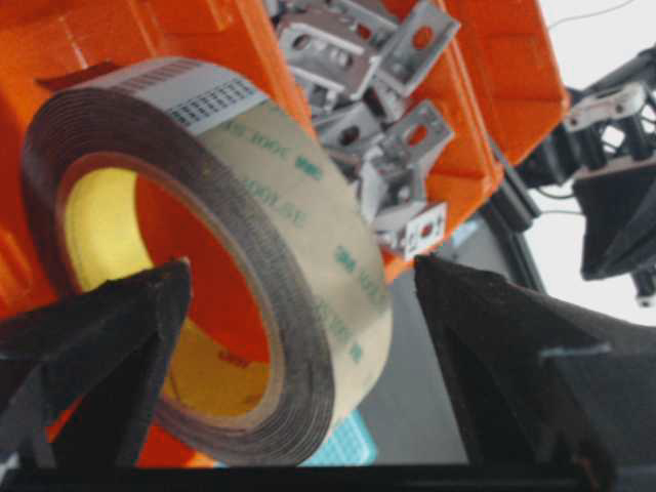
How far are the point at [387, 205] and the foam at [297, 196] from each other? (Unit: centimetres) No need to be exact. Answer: 13 centimetres
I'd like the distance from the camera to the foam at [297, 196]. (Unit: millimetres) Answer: 142 millimetres
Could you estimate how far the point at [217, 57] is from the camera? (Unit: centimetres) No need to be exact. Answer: 20 centimetres
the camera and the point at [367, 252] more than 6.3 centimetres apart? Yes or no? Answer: Yes
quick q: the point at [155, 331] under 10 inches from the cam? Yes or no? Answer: Yes
